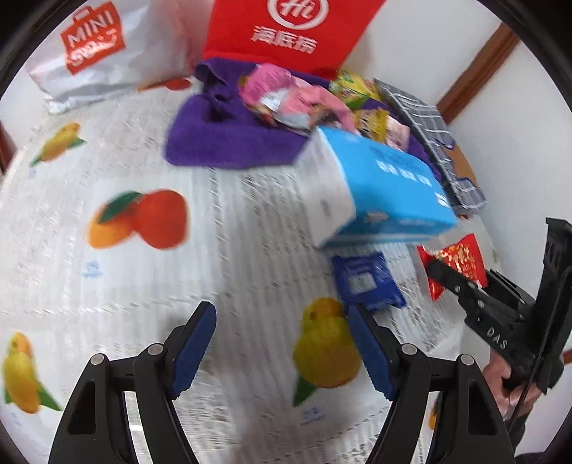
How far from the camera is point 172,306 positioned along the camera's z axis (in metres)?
0.12

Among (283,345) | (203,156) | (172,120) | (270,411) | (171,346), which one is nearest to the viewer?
(171,346)

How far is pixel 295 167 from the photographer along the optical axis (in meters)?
0.20

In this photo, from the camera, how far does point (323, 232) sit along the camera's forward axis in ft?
0.52

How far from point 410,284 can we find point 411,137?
0.868 feet

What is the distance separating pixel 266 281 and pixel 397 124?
310 millimetres

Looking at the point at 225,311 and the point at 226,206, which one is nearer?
the point at 225,311

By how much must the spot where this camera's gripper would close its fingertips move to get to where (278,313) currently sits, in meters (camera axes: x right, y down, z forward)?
(-0.002, 0.008, 0.009)

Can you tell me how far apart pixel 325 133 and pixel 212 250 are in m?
0.12

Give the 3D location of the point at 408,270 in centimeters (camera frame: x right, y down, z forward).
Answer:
(12.9, 2.2, 19.6)

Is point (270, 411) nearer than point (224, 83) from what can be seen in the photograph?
Yes

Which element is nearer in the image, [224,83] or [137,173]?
[137,173]

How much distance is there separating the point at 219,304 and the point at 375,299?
10.9 cm

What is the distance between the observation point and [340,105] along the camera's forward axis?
0.15 meters

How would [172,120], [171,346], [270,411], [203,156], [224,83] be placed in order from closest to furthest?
[171,346] < [270,411] < [203,156] < [172,120] < [224,83]

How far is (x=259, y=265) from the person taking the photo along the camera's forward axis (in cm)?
15.0

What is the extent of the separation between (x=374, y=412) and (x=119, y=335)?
0.606 ft

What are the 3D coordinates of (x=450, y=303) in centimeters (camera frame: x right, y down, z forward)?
(20.0, 6.5, 19.7)

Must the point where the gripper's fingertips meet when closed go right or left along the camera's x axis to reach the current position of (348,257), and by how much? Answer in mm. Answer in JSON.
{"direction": "right", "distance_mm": 52}

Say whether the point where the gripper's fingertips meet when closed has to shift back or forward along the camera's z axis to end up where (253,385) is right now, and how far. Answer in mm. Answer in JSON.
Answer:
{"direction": "back", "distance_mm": 20}

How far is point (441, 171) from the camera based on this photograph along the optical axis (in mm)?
288

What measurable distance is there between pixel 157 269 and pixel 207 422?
0.10m

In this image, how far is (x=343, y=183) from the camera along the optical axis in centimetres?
13.3

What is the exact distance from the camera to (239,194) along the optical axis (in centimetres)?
17.0

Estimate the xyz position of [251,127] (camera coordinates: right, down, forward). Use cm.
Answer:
(-2.4, -9.6, 15.4)

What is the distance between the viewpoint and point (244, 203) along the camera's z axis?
0.550 feet

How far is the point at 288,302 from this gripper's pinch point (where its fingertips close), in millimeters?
15
